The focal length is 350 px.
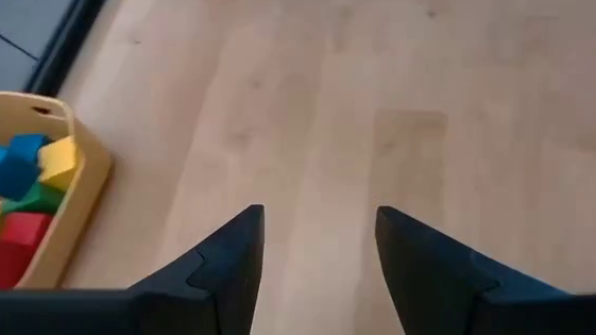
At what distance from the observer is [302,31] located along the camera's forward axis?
11.66 inches

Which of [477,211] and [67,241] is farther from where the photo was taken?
[67,241]

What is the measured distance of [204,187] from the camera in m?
0.255

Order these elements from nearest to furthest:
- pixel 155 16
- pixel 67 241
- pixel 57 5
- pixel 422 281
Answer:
pixel 422 281
pixel 67 241
pixel 155 16
pixel 57 5

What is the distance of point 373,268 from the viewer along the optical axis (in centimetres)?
21.3

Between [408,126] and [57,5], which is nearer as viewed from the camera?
[408,126]

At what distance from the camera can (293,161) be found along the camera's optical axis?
0.250 m

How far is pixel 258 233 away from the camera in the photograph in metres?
0.089

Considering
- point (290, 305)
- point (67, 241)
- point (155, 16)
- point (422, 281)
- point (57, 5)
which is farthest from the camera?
point (57, 5)

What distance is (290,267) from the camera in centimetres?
22.2

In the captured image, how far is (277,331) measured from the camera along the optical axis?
20.9cm

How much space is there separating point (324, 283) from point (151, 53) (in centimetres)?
25.9

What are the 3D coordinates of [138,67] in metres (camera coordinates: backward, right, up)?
(-0.316, -0.149, 0.093)

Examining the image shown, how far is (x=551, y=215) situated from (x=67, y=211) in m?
0.310

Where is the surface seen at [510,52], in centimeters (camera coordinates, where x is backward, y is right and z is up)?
(-25.3, 15.5, 8.4)

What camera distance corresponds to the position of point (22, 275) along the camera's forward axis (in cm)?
21.5

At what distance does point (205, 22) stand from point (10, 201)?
0.217 meters

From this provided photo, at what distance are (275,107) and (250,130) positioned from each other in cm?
2.7

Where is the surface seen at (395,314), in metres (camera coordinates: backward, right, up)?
(-0.201, 0.057, -0.086)

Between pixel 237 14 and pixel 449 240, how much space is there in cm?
30.1

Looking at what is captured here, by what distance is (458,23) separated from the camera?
270 mm

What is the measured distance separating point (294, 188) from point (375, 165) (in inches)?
2.29

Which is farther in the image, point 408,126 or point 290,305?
point 408,126
